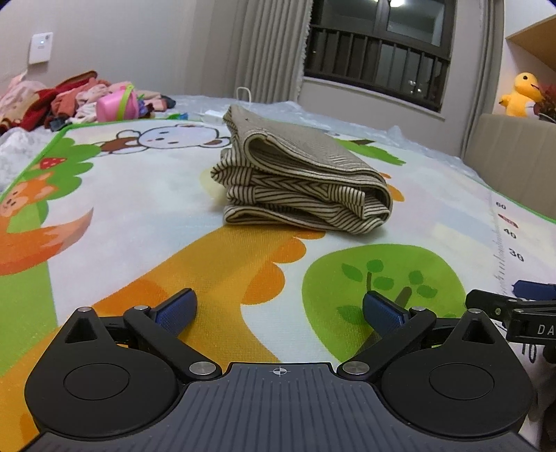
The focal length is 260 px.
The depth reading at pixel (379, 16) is 1586 mm.
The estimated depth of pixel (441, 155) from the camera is 996 mm.
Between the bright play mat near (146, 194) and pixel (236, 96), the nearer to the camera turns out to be the bright play mat near (146, 194).
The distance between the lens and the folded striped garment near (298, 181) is 211 mm.
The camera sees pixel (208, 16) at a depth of 1485 mm.
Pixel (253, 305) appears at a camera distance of 150 mm.
